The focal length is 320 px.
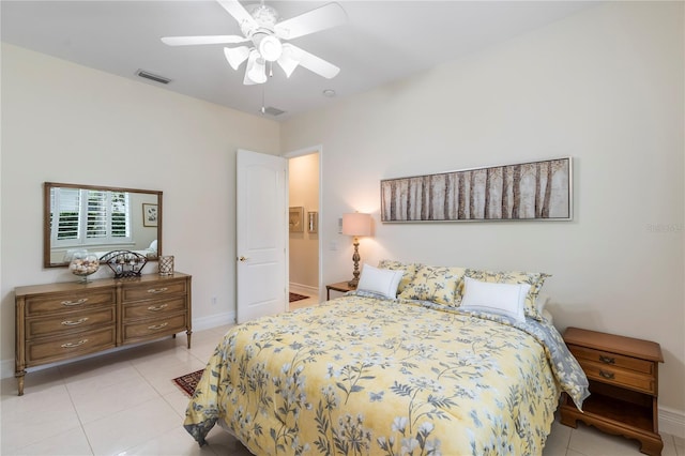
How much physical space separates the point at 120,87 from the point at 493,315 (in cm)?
414

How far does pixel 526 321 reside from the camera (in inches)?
82.0

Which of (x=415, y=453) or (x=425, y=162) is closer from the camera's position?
(x=415, y=453)

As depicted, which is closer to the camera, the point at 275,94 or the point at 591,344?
the point at 591,344

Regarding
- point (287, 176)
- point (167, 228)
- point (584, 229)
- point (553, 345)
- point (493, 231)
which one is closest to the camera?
point (553, 345)

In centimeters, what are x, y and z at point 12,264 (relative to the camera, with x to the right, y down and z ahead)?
(-287, 32, 278)

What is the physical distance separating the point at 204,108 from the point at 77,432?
3.45 meters

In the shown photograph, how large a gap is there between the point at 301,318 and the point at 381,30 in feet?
7.64

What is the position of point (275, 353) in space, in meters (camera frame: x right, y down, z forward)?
(-0.35, 0.65, 1.66)

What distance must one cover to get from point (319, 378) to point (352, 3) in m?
2.41

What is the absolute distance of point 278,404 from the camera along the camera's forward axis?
60.7 inches

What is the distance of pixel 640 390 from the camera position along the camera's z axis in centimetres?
188

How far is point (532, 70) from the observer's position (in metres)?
2.63

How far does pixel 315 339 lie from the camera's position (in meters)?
1.78

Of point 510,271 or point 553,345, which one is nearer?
point 553,345

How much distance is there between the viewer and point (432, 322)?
83.9 inches

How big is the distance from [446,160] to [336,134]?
5.09ft

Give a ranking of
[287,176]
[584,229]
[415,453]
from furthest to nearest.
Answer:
[287,176] > [584,229] > [415,453]

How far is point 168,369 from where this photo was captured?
2.96 metres

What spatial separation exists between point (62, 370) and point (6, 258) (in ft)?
3.63

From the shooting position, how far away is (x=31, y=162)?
2877 mm

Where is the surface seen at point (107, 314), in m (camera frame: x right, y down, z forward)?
(-2.11, 0.77, 2.88)

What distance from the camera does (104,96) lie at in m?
3.28
